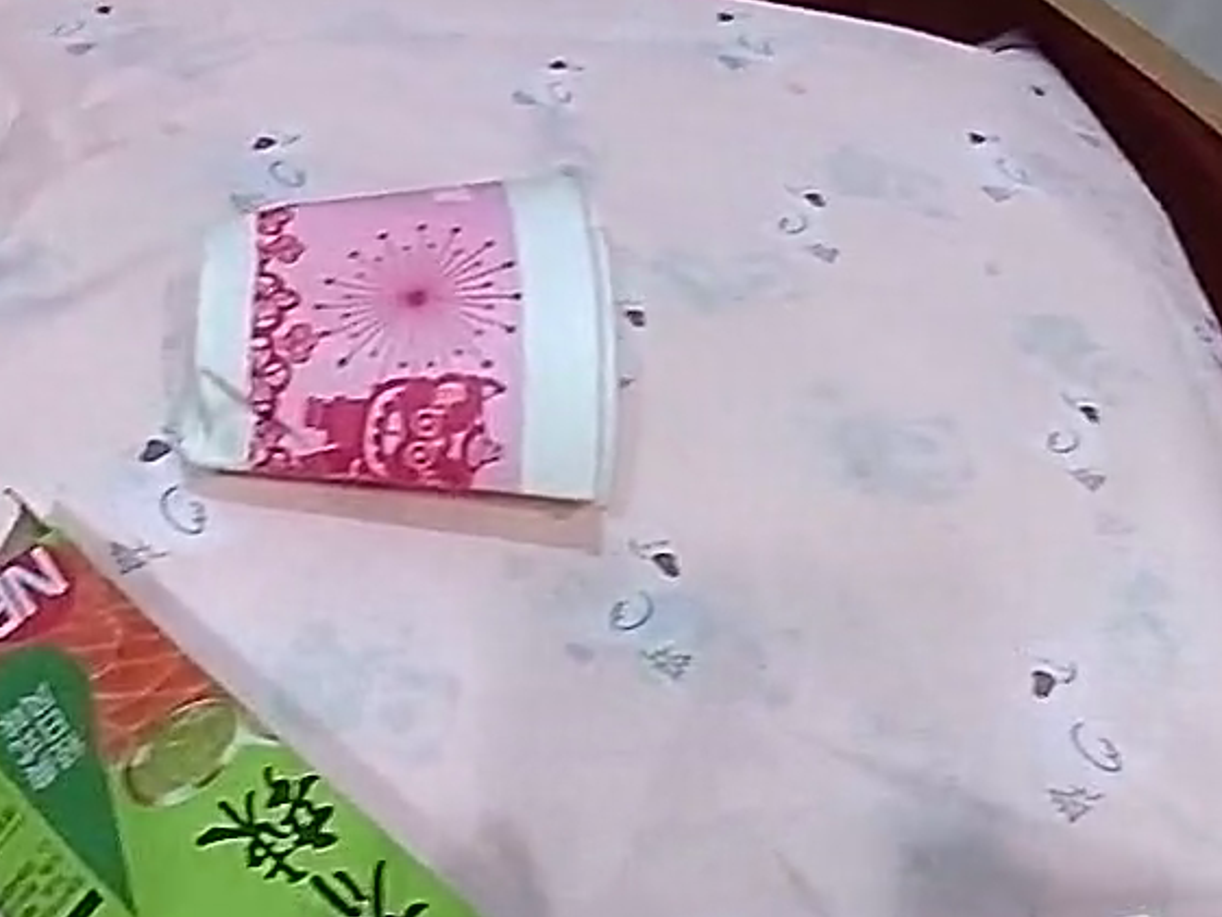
Which side of the image, right or left, is farther from the pink-and-white paper cup?
Options: left | right
right
Sorting detections by x ascending, would the pink-and-white paper cup come after or before an object sitting exactly at the image centre?
Options: after | before
before
